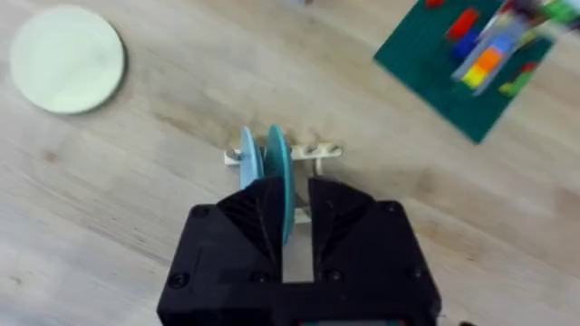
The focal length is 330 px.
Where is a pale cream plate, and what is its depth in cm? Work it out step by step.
Position in the image: (66, 60)
Opposite edges: (9, 60), (128, 60)
Size in pixels = 128 - 9 = 119 px
True size ~ 12.2 cm
Depth = focal length * true size / size in pixels = 330 * 12.2 / 119 = 33.8 cm
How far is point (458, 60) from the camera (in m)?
0.39
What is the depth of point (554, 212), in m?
0.39
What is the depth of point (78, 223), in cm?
35.1
